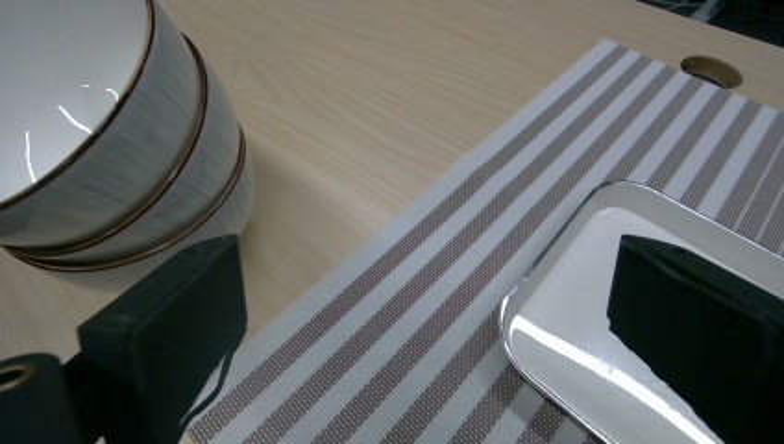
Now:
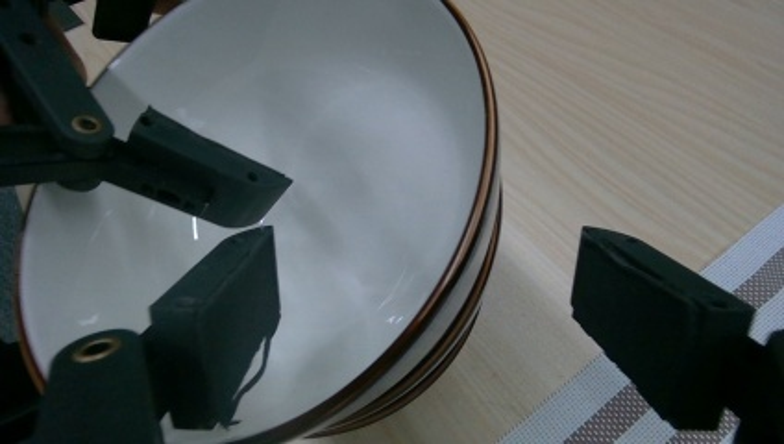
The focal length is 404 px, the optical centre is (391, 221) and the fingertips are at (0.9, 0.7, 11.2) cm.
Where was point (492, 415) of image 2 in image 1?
[292, 285]
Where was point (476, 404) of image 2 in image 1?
[281, 280]
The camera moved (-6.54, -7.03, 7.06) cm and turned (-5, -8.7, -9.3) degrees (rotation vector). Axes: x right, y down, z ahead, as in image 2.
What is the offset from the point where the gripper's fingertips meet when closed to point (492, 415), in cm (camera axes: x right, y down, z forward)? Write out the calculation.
In image 1: (292, 285)
Lens distortion: small
With the camera's turn undone = (292, 285) rotated by (5, 8.7, 9.3) degrees = (350, 237)
Shift in y = 237 - 415 = -178 px
Pixels from centre = 237 - 221 = 16 px
Depth = (focal length * move down - pixels from centre * move ahead) / shift = (404 * (-7.03) - 16 * 7.06) / (-178) = (-2840.12 - 112.96) / (-178) = -2953.08 / (-178) = 16.6 cm
Right of the camera = (x - centre x) * depth / focal length = (492 - 391) * 16.6 / 404 = 4.2 cm
Down from the camera = (y - centre y) * depth / focal length = (415 - 221) * 16.6 / 404 = 8.0 cm
From the fingertips = (right, down, depth) - fingertips = (4.2, 8.0, 16.6) - (0.9, 0.7, 11.2) = (3.3, 7.3, 5.4) cm
If I closed now, would that point be between the fingertips? no
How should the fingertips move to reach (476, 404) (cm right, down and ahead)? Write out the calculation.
In image 1: (281, 280)
Lens distortion: small
With the camera's turn undone = (281, 280) rotated by (5, 8.7, 9.3) degrees = (340, 230)
Shift in y = 230 - 404 = -174 px
Pixels from centre = 230 - 221 = 9 px
Depth = (focal length * move down - pixels from centre * move ahead) / shift = (404 * (-7.03) - 9 * 7.06) / (-174) = (-2840.12 - 63.54) / (-174) = -2903.66 / (-174) = 16.7 cm
Right of the camera = (x - centre x) * depth / focal length = (476 - 391) * 16.7 / 404 = 3.5 cm
Down from the camera = (y - centre y) * depth / focal length = (404 - 221) * 16.7 / 404 = 7.6 cm
From the fingertips = (right, down, depth) - fingertips = (3.5, 7.6, 16.7) - (0.9, 0.7, 11.2) = (2.6, 6.9, 5.5) cm
If I closed now, would that point be between the fingertips? no
